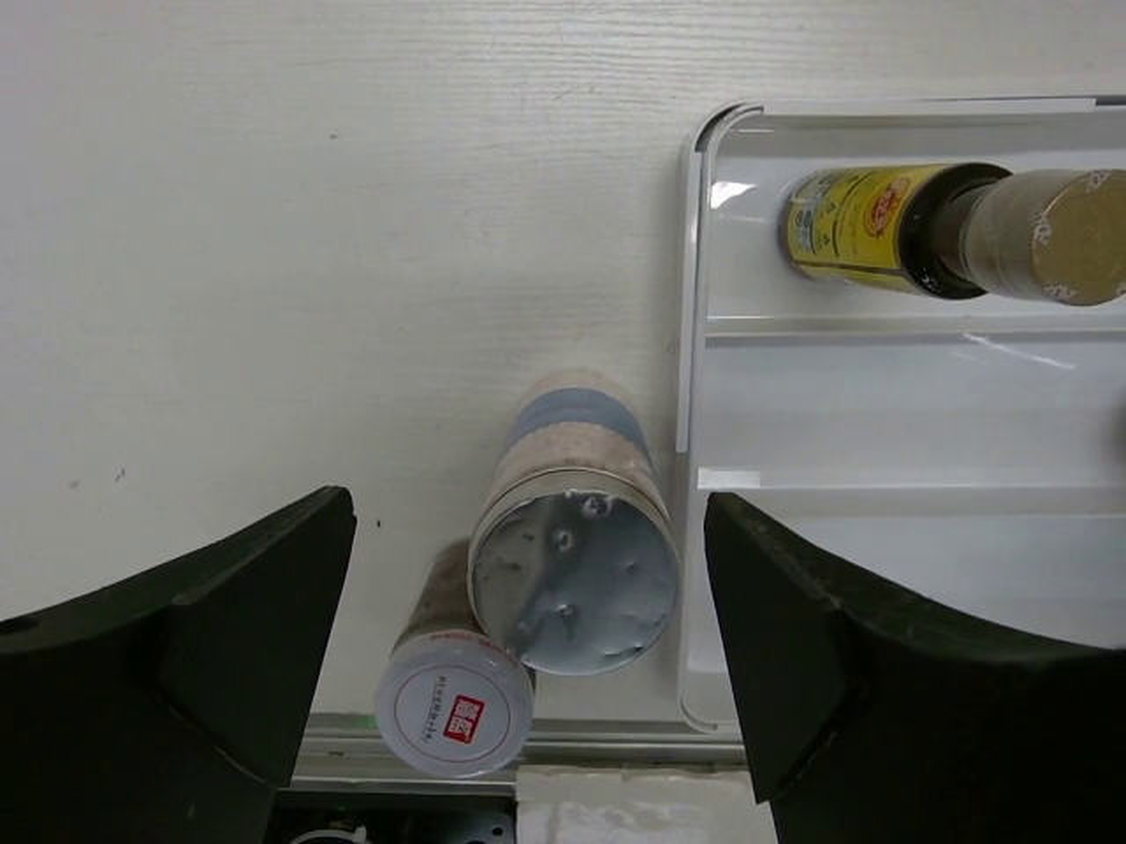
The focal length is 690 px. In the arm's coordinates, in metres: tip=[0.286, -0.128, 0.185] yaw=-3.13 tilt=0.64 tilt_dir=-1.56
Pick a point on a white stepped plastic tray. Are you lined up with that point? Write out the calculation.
White stepped plastic tray: at (940, 440)
Where the gripper would land if lowered vertically: (537, 404)
Gap right in the picture ≈ 0.184 m
Gap up in the picture ≈ -0.029 m
Picture right, in the arm's axes = (cos(yaw), sin(yaw)) = (cos(-3.13), sin(-3.13)) = (-1.000, -0.012)
Picture up, in the arm's axes = (-sin(yaw), cos(yaw)) = (0.012, -1.000)
Move = gap right × picture right + gap up × picture up = 0.184 × (-1.000, -0.012) + (-0.029) × (0.012, -1.000) = (-0.184, 0.027) m
New position = tip + move = (0.286, -0.128) + (-0.184, 0.027) = (0.102, -0.101) m
Length of the move = √((-0.184)² + 0.027²) = 0.186 m
Lined up (within 0.02 m)? 0.186 ≥ 0.02, so no
